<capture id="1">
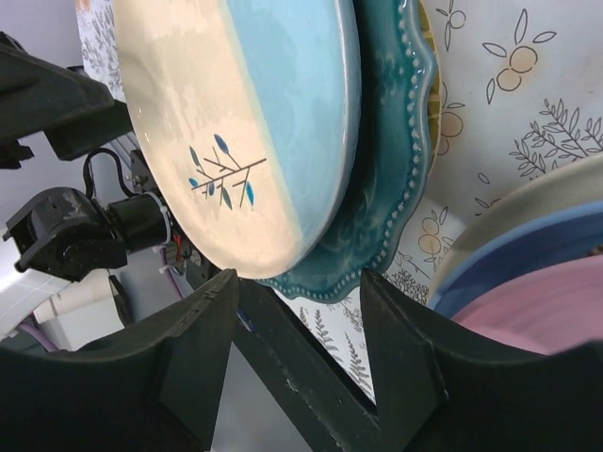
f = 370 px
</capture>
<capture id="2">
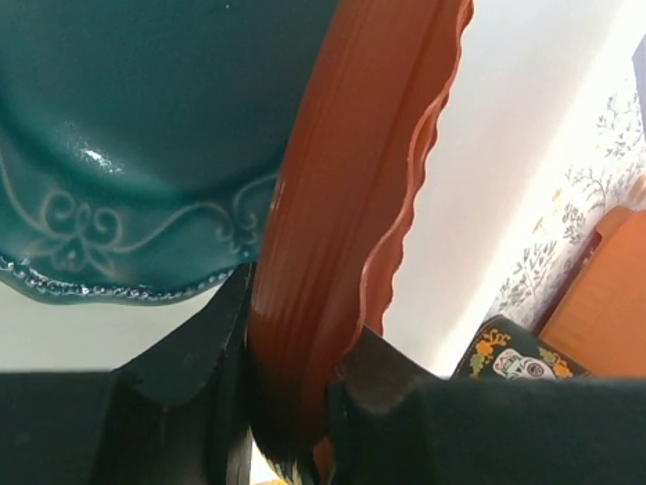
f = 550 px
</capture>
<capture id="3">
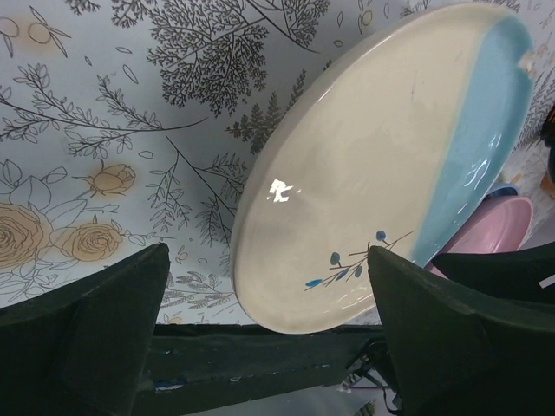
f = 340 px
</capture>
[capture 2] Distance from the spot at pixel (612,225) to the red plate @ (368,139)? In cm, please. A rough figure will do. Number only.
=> 71
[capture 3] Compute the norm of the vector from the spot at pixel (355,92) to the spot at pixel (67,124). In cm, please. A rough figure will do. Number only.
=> 12
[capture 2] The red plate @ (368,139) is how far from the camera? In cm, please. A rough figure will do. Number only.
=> 7
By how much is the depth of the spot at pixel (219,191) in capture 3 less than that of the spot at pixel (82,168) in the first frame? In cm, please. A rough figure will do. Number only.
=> 46
